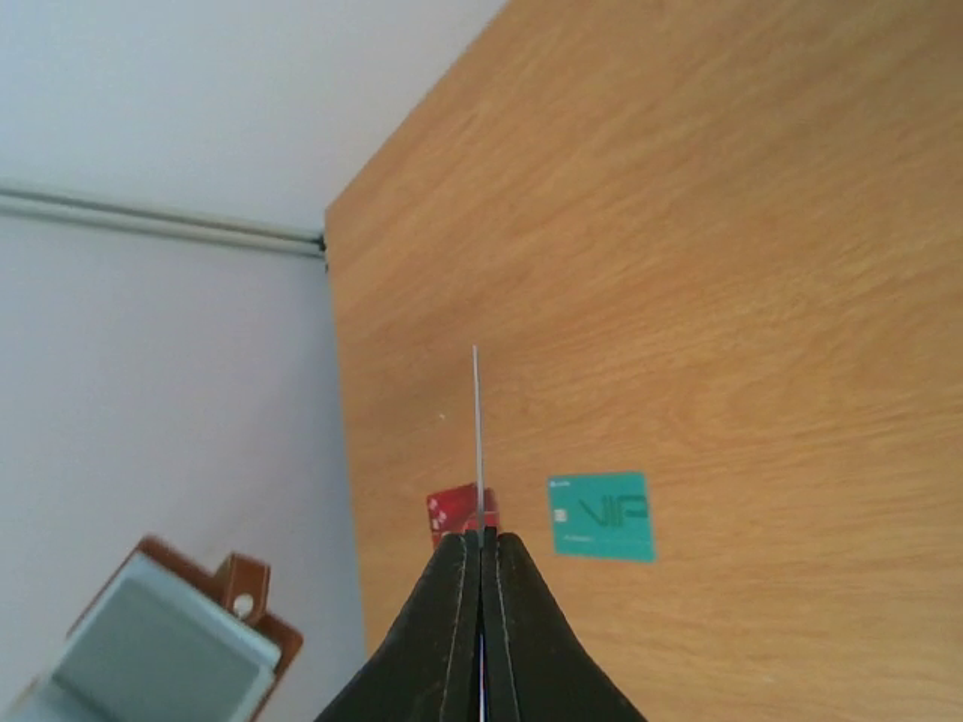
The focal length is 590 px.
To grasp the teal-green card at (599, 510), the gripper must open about 2.1in.
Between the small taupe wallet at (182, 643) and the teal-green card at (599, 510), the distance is 9.7in.
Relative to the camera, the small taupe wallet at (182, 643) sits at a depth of 10.9in.
